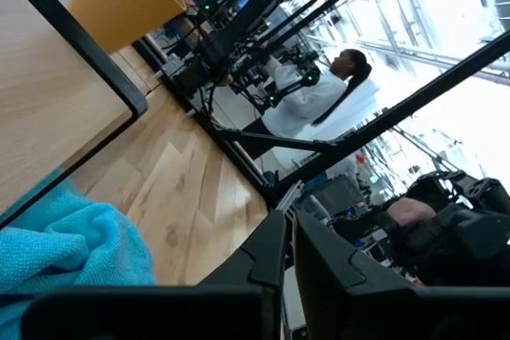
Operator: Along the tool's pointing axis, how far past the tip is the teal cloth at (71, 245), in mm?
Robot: 70 mm from the fingertips.
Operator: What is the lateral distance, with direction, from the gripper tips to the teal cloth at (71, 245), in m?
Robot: Estimate: 0.135 m to the left.
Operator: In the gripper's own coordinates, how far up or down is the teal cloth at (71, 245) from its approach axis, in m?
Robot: Move 0.055 m down.
